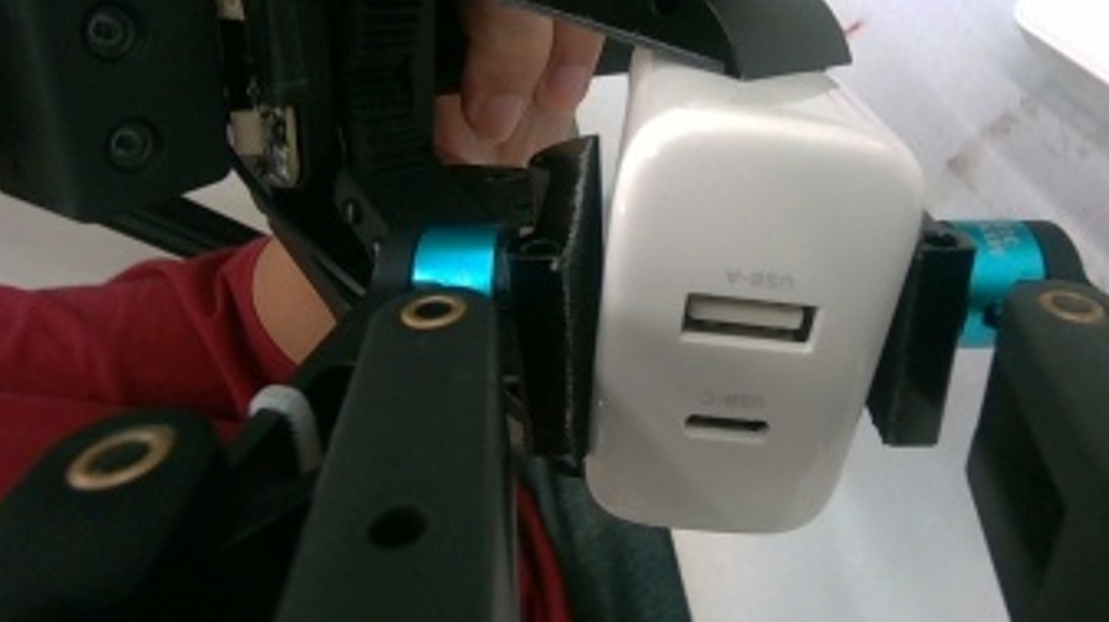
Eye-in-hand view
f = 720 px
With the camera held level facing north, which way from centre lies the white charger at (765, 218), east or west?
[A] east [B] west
[A]

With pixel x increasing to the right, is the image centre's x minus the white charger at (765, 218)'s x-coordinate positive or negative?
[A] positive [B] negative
[B]

